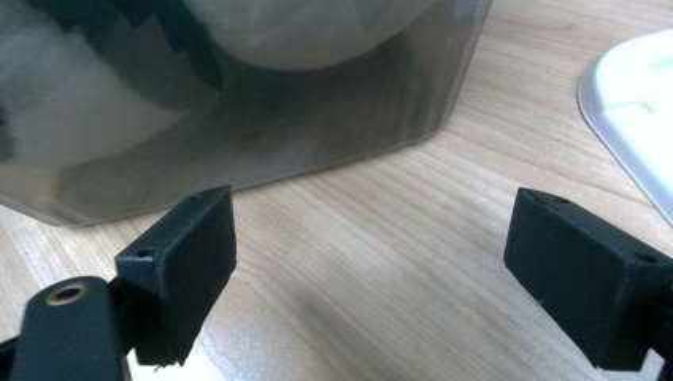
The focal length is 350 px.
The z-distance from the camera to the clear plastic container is 10 centimetres.
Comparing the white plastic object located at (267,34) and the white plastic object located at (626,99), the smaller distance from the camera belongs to the white plastic object located at (267,34).
